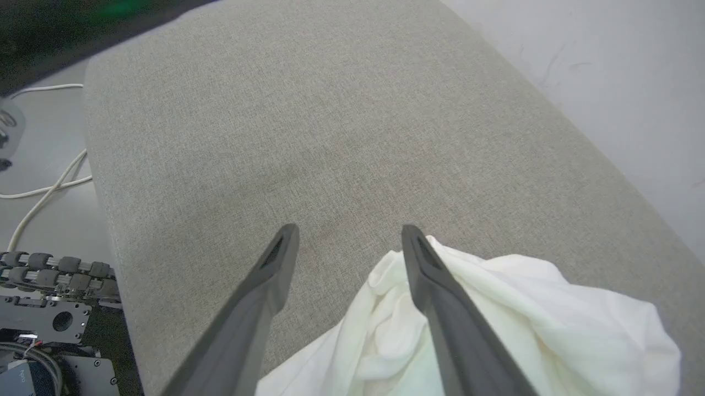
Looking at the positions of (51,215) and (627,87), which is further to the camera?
(51,215)

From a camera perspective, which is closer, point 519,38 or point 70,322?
point 70,322

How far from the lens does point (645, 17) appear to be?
0.304 m

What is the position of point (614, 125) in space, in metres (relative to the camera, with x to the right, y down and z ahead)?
(0.381, -0.104, 0.376)

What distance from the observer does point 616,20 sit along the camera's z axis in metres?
0.330

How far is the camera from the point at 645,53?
12.57 inches

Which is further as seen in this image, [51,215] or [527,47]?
[51,215]

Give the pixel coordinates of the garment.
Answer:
(523, 307)

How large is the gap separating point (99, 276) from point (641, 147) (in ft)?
2.522

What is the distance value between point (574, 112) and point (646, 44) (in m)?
0.118

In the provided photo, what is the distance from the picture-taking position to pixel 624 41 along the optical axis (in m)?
0.332

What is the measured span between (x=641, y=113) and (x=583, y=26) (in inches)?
5.69

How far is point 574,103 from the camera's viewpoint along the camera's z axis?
0.410 meters

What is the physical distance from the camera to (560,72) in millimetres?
410

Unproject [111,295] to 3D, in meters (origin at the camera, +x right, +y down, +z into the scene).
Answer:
(-0.327, 0.135, 0.358)

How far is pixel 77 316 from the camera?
0.324 meters

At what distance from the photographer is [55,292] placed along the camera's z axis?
331 mm

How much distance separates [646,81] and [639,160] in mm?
109
